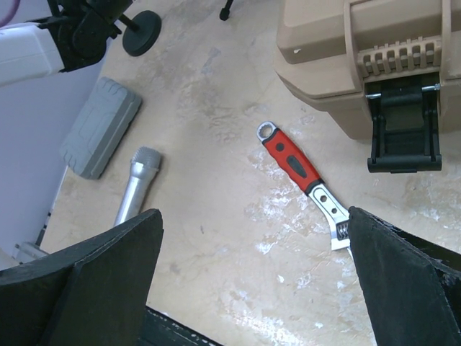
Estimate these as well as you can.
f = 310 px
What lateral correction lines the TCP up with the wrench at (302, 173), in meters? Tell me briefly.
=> Something like 0.064 metres right.
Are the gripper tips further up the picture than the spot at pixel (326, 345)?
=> Yes.
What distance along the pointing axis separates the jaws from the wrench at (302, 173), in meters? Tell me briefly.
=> I'd say 0.204 metres.
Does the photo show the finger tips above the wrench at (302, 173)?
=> No.
